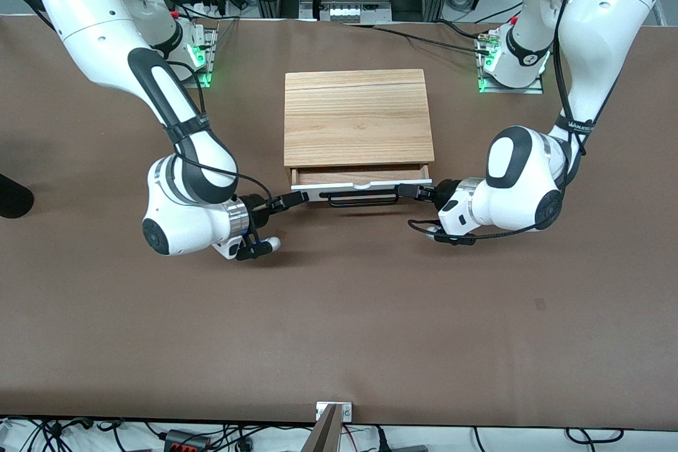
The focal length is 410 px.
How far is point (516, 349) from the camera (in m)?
1.008
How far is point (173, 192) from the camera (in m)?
0.684
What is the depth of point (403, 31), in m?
1.323
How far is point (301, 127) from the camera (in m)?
0.969
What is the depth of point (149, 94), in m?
0.617
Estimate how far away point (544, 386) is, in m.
0.982
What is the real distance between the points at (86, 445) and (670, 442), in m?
1.354
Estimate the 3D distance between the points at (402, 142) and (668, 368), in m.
0.852
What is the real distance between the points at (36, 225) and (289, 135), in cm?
76.5
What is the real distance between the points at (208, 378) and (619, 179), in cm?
123.2
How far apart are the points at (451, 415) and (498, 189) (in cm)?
57.1
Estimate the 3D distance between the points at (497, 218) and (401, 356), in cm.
46.5
